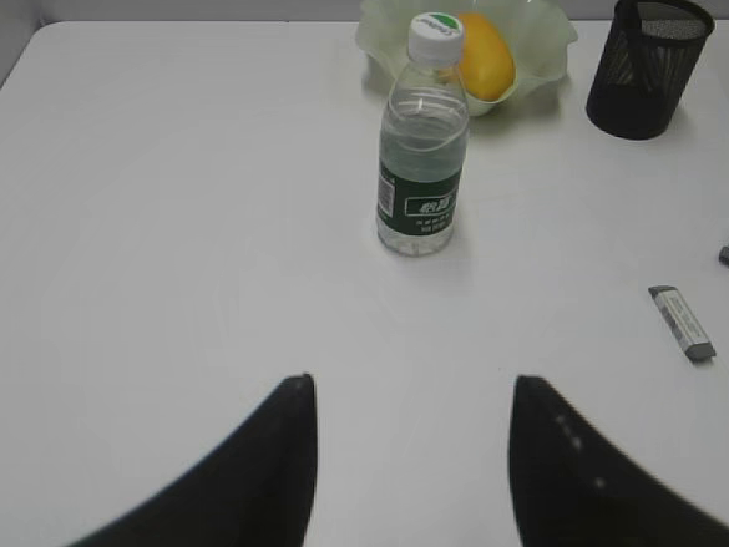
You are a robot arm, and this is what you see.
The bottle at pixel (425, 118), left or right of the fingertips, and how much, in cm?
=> 1.2cm to the right
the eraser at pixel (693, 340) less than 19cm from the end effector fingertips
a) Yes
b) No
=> b)
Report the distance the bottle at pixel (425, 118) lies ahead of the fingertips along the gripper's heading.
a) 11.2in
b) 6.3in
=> a)
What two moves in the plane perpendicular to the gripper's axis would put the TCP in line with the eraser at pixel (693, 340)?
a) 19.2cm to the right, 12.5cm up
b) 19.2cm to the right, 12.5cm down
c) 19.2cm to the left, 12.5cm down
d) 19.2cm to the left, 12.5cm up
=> b)
